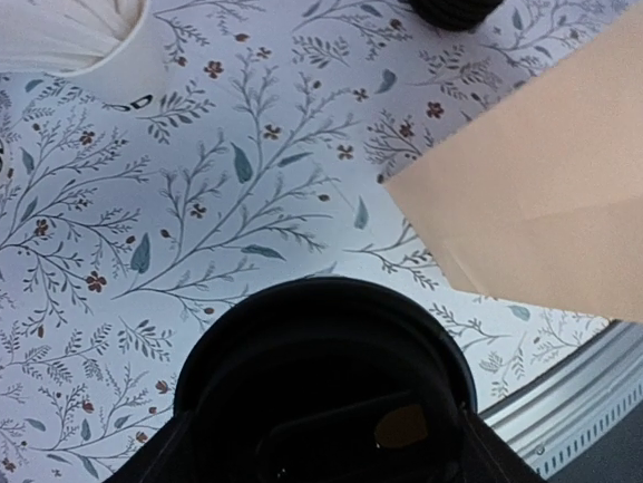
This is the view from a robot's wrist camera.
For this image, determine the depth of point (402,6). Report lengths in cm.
I'd say 31.6 cm.

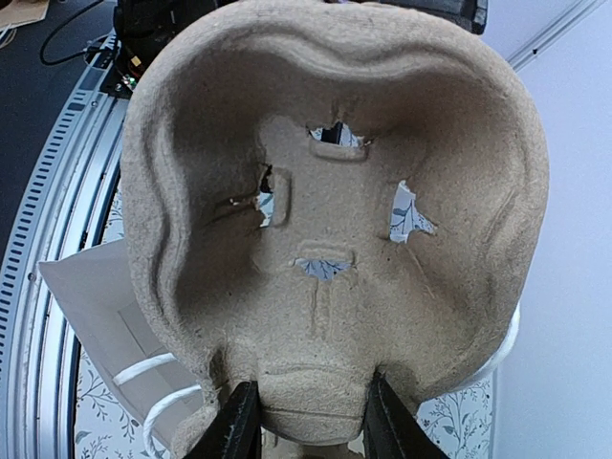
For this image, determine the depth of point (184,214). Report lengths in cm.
I'd say 7.1 cm.

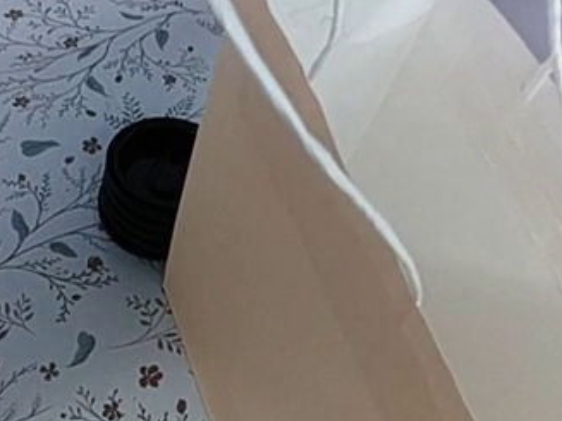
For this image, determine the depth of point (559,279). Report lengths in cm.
I'd say 21.8 cm.

